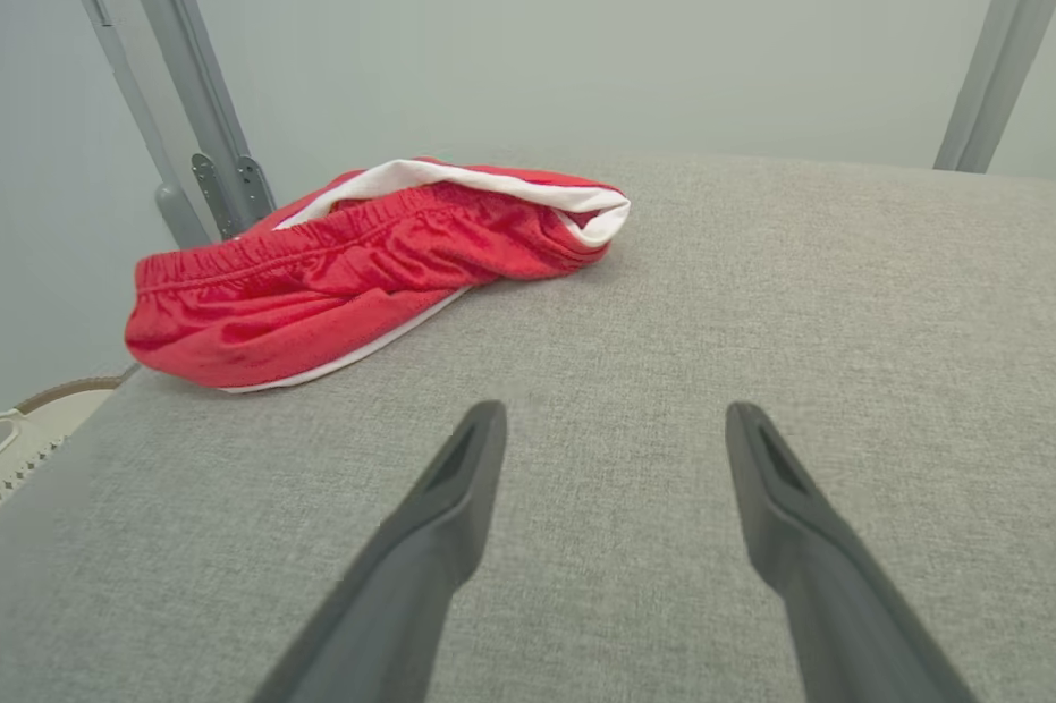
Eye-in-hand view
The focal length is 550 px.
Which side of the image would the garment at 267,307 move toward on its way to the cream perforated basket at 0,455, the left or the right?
left

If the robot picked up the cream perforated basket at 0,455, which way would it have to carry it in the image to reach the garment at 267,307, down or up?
up

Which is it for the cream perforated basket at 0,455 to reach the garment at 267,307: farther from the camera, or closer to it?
closer

